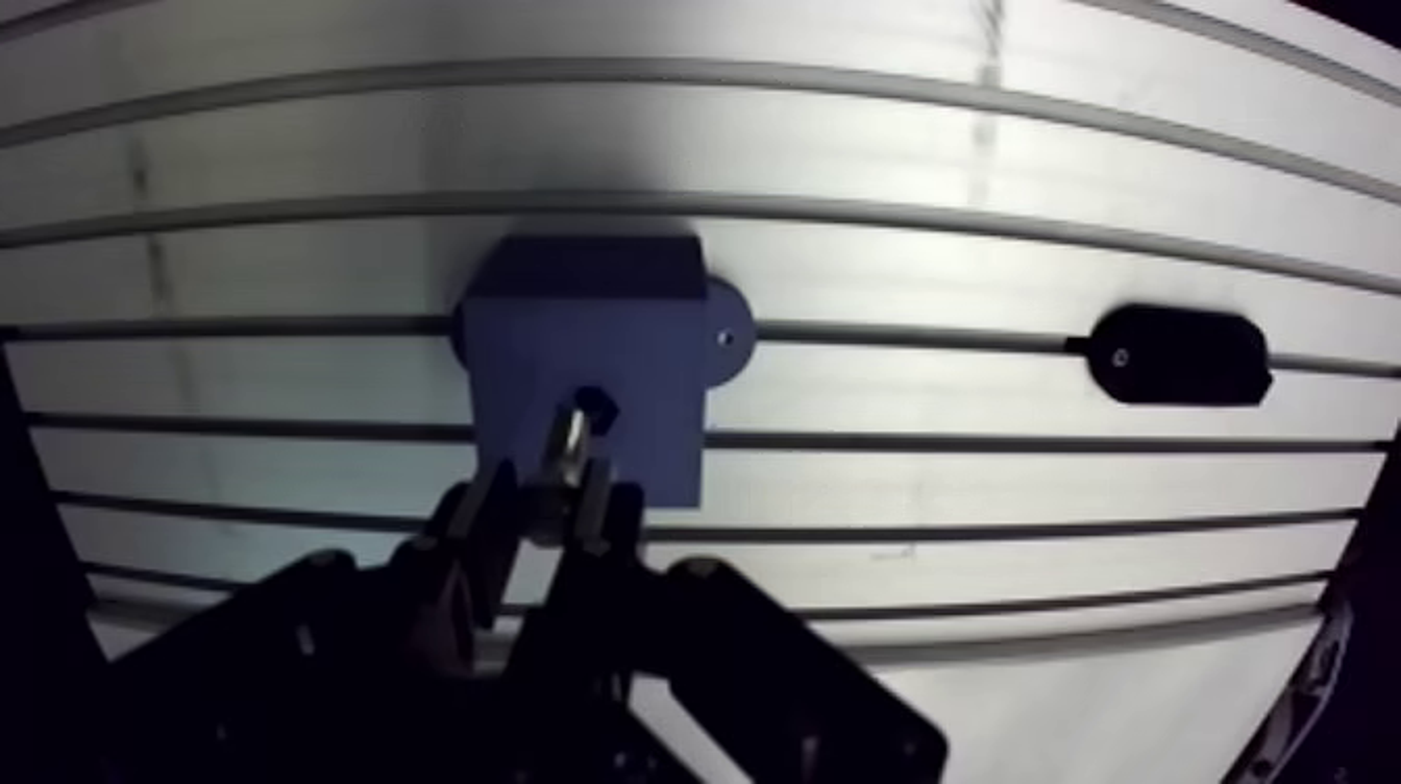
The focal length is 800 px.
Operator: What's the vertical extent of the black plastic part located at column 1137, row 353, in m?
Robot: 0.037 metres
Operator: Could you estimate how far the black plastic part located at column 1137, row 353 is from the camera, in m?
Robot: 0.308 metres
